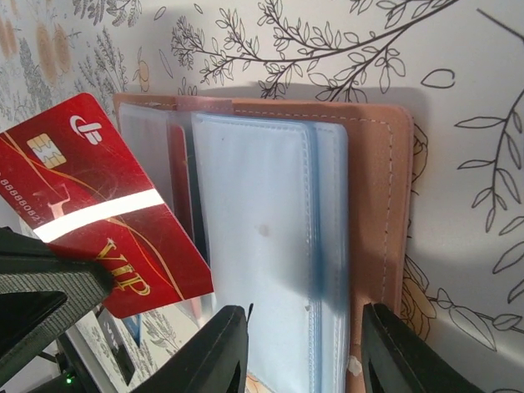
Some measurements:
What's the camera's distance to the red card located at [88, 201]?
13 centimetres

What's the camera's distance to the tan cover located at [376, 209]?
9 centimetres

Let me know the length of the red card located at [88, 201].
8 centimetres

